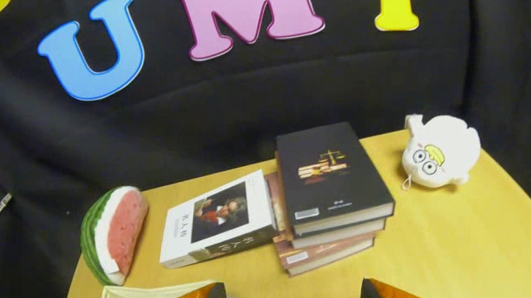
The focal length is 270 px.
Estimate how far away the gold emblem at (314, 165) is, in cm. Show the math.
True size ≈ 9.1 cm
Endpoints: (298, 171), (343, 157)
Size in pixels = √((343 - 298)² + (171 - 157)²) = 47 px
Depth = focal length × true size / size in pixels = 270 × 9.1 / 47 = 52.3 cm
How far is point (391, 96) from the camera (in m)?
0.794
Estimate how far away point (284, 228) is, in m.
0.480
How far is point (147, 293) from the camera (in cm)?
27.8
